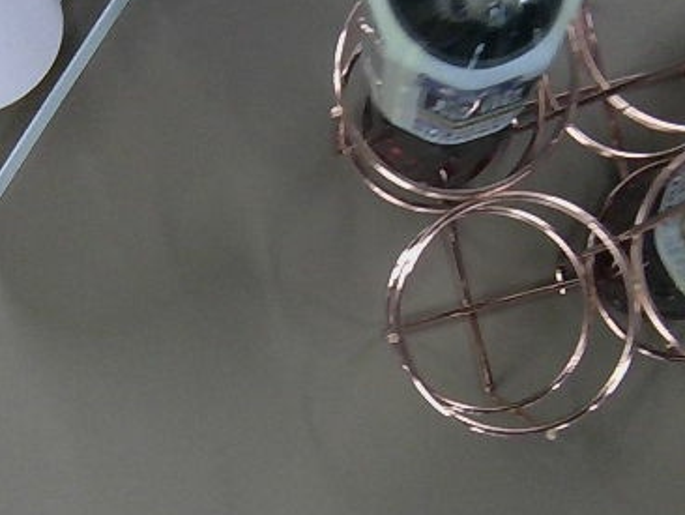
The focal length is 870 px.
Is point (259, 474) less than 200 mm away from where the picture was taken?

Nope

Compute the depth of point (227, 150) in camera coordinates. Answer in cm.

39 cm, roughly.

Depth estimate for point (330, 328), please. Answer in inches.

It's about 15 in away.

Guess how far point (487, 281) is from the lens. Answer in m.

Looks like 0.39 m.

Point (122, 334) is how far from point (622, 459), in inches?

It's about 9 in.

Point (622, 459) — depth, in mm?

Estimated at 383 mm.

